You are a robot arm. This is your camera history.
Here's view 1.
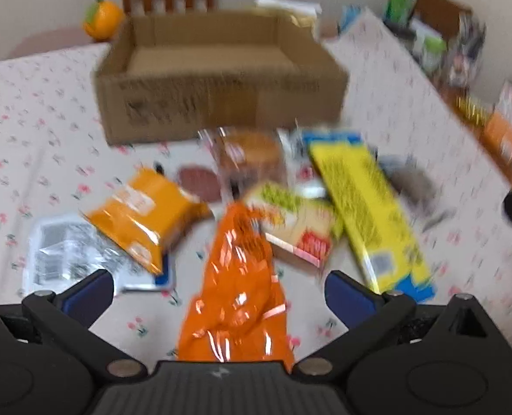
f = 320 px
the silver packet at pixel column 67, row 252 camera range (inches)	8.3
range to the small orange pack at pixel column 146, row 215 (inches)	8.4
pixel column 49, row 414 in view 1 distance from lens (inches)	1.6
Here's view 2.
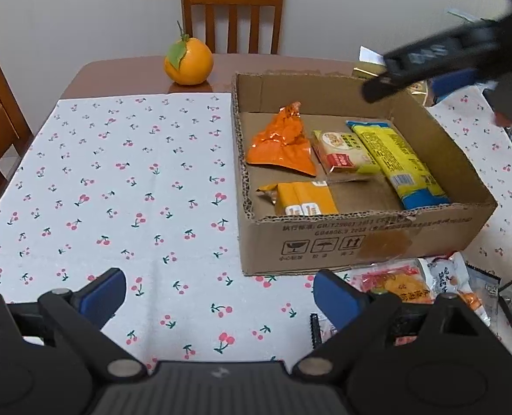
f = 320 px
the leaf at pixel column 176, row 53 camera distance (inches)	18.0
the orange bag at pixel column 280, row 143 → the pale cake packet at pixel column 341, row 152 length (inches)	2.7
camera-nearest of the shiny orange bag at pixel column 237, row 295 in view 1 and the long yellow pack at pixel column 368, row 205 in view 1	shiny orange bag
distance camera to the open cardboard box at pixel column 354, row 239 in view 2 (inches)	10.0
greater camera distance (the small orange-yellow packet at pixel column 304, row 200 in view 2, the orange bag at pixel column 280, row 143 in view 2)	orange bag
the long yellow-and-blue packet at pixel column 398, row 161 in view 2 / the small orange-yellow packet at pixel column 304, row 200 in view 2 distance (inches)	6.0
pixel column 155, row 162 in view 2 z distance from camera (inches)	14.5
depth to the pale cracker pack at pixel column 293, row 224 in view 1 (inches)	9.6
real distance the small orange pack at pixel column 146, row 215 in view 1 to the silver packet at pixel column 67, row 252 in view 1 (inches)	2.8
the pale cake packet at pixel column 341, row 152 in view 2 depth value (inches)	13.7
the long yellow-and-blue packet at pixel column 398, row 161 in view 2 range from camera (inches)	14.1
